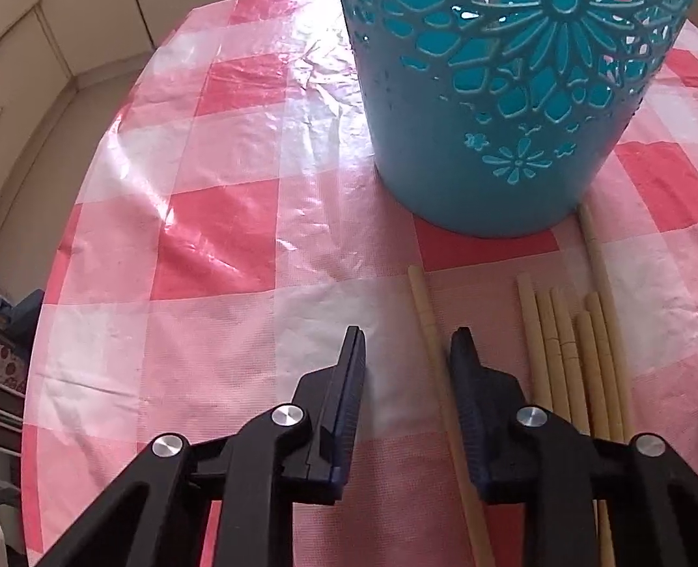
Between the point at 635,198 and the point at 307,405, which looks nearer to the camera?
the point at 307,405

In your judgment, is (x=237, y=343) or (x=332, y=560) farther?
(x=237, y=343)

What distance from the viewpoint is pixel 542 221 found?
13.8 cm

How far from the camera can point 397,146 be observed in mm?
128

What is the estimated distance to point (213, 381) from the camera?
13.1 cm

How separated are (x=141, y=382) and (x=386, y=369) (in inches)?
3.54

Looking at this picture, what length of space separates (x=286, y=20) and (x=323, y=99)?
0.365 ft

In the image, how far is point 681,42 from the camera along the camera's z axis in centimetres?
20.6

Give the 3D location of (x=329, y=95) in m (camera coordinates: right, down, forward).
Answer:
(-0.013, -0.099, 0.197)

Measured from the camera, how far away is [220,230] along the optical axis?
161mm

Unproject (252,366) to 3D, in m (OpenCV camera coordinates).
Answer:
(-0.033, 0.029, 0.133)

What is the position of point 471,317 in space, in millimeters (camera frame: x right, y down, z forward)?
(42, 12, 133)

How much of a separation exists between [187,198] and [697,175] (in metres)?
0.26

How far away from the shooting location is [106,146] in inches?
7.62

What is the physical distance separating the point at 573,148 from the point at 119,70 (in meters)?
1.41

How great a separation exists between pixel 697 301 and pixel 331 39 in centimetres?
25.3

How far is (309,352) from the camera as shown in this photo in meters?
0.13

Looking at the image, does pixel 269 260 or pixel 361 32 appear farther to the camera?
pixel 269 260

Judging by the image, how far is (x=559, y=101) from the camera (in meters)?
0.08

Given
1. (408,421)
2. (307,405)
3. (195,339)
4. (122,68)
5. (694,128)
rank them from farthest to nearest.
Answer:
1. (122,68)
2. (694,128)
3. (195,339)
4. (408,421)
5. (307,405)

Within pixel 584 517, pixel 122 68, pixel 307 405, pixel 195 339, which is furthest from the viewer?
pixel 122 68

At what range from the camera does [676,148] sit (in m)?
0.16

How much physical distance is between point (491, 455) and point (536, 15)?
0.09 m
